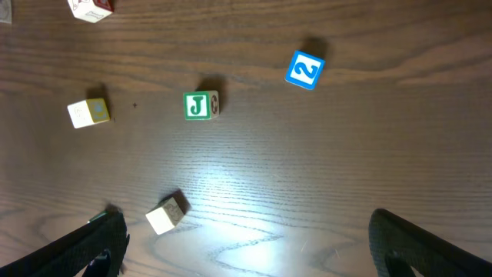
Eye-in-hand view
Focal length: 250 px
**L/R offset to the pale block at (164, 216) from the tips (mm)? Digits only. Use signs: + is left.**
98

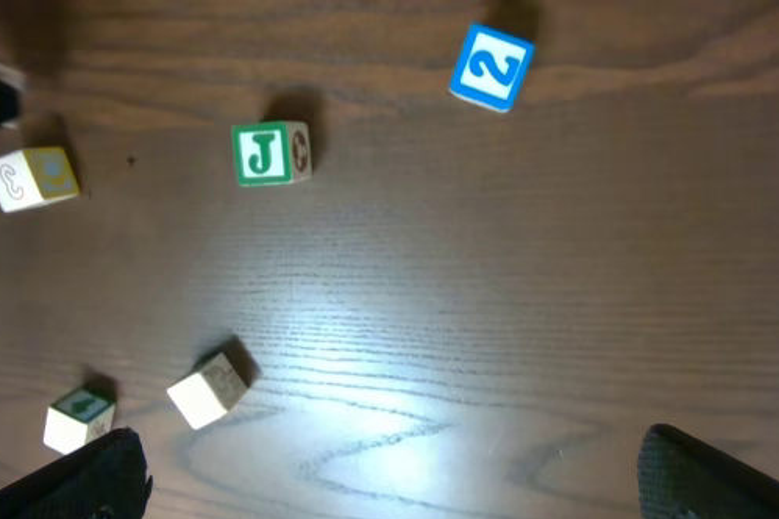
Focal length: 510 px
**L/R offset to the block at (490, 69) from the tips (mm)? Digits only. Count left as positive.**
-45

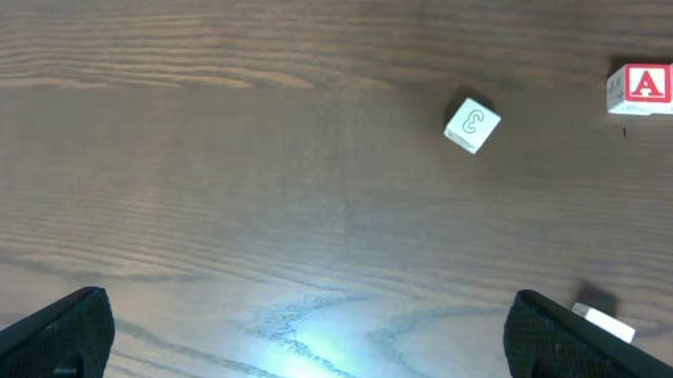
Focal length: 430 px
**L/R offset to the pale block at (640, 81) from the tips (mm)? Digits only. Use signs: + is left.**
-249

